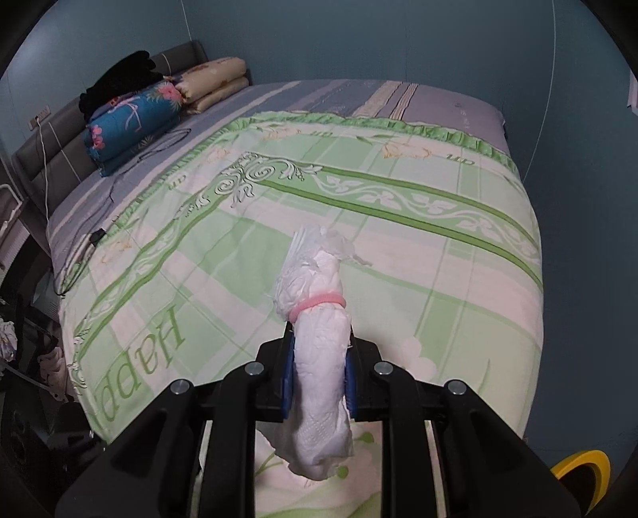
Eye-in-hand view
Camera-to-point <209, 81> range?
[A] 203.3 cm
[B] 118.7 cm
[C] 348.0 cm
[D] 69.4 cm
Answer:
B
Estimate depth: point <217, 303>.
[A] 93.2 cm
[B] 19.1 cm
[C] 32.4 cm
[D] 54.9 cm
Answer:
C
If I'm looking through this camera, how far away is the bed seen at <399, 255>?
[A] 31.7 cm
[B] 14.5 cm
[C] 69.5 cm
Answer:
A
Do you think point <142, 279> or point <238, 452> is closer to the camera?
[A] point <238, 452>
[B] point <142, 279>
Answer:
A
